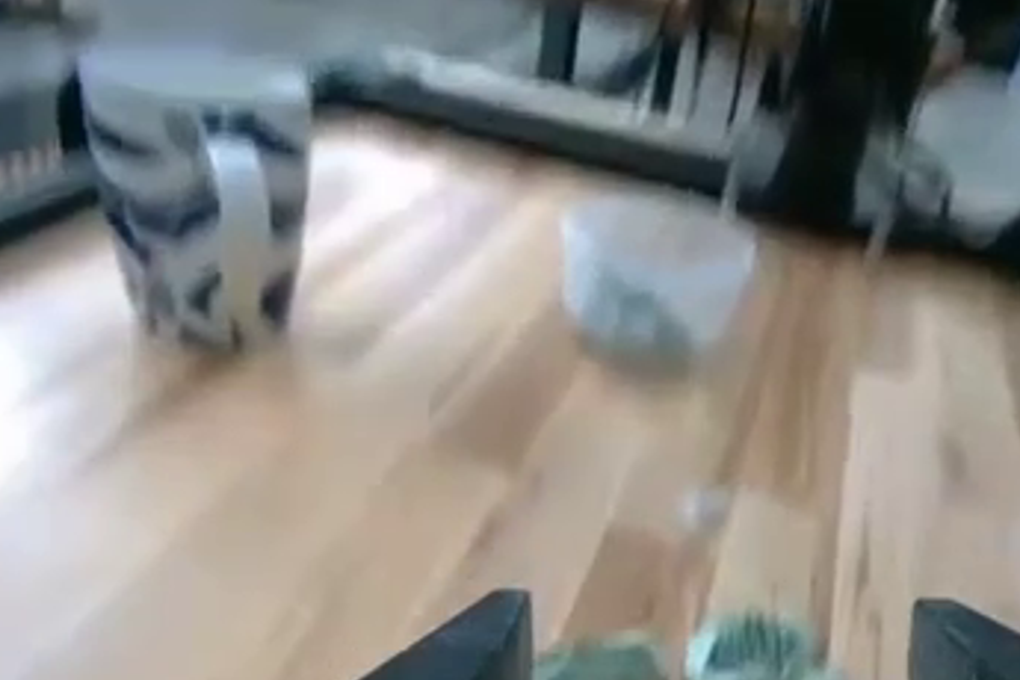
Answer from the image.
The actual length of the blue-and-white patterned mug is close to 0.119 meters.
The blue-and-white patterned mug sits 0.347 meters from the camera.
